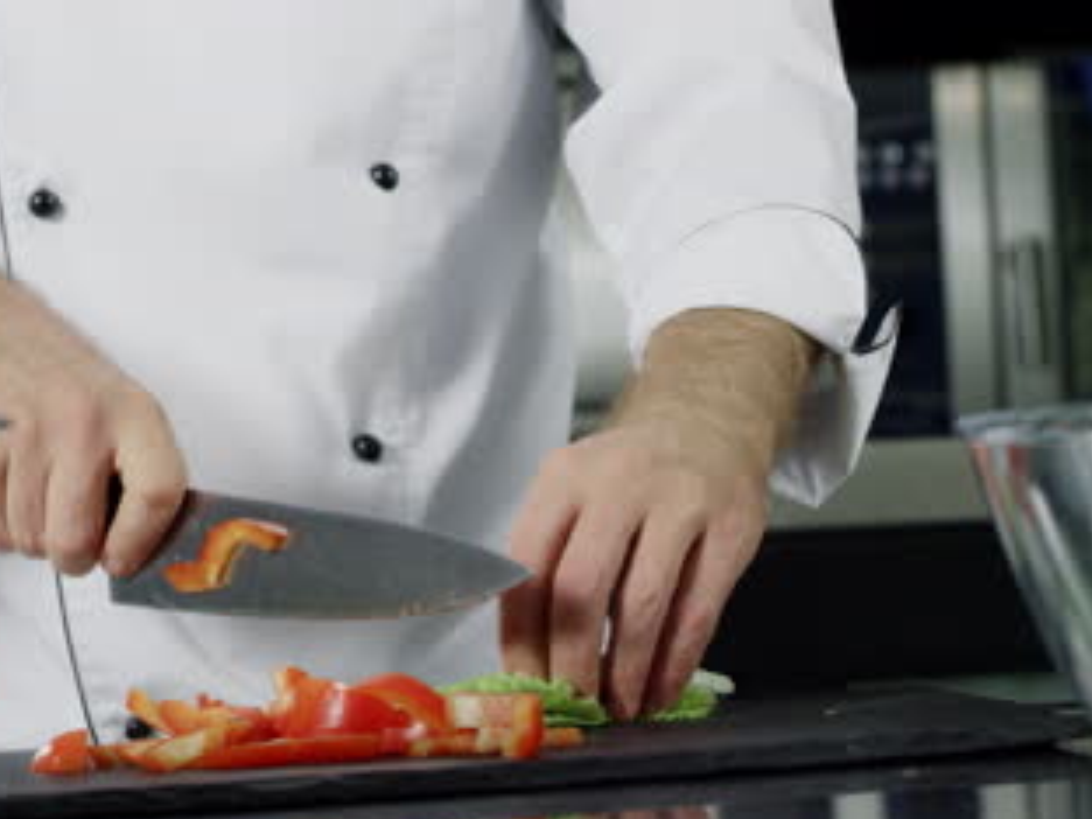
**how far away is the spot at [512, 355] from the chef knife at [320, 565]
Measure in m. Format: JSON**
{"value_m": 0.4}

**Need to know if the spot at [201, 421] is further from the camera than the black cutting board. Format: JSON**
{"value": true}

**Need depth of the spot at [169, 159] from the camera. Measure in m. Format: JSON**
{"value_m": 1.9}

